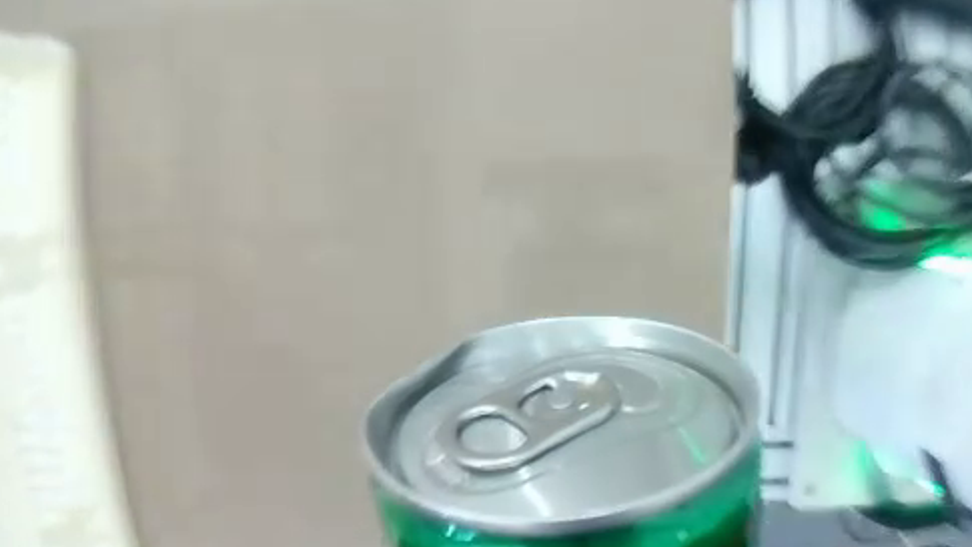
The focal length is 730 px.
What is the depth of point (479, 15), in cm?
31.4
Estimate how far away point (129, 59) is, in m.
0.317
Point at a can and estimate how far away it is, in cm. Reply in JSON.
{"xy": [566, 463], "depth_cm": 9.6}
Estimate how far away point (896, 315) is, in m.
0.414
